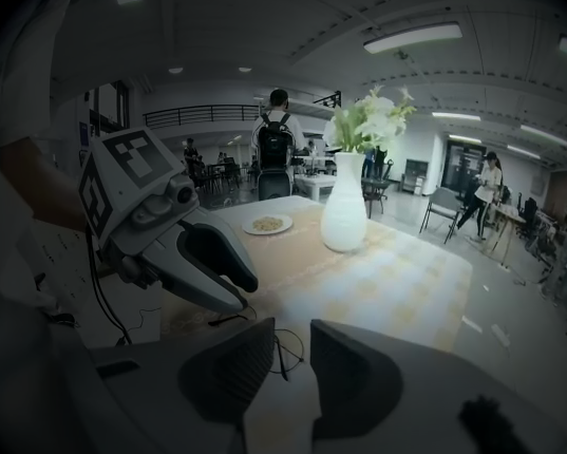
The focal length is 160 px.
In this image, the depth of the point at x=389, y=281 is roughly 23 centimeters.
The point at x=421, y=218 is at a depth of 272 centimeters.
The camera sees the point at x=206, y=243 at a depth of 17 centimeters.
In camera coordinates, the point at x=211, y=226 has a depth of 17 centimeters.
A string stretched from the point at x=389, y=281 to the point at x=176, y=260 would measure 31 centimeters.
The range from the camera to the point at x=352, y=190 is 29 centimeters.
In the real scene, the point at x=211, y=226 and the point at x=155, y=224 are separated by 6 centimeters, point to point.
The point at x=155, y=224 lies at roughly 12 centimeters from the camera.
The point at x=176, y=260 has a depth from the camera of 12 centimeters.
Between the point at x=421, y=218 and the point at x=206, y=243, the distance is 399 centimeters.
